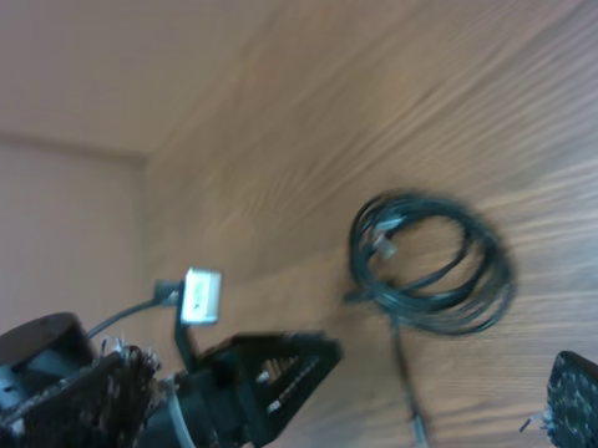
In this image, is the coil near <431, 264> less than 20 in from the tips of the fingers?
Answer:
yes
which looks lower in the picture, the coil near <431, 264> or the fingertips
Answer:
the fingertips
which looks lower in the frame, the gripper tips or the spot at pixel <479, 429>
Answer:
the spot at pixel <479, 429>
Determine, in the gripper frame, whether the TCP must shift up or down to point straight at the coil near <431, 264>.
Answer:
down
